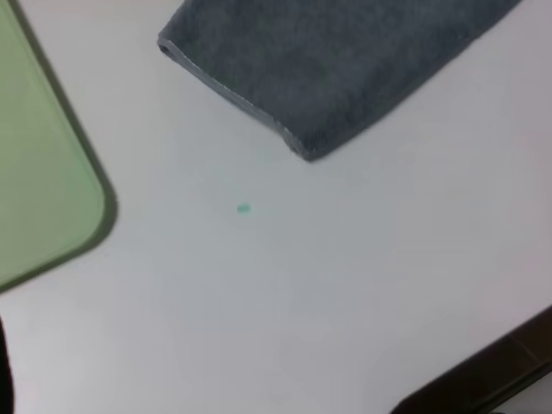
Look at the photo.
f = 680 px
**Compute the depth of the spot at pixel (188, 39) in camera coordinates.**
Approx. 0.488 metres.

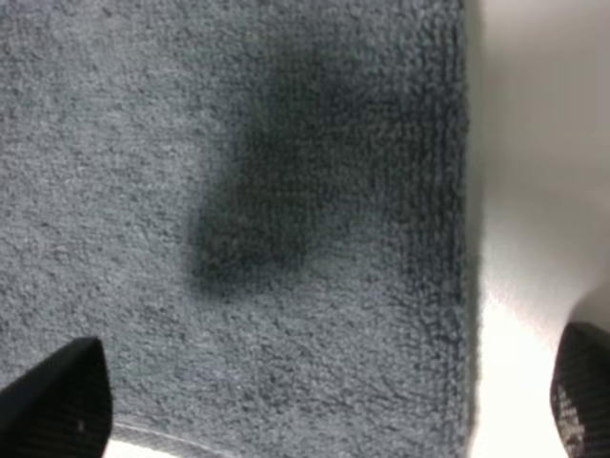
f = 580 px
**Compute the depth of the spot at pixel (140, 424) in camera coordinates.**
Approx. 0.170 metres.

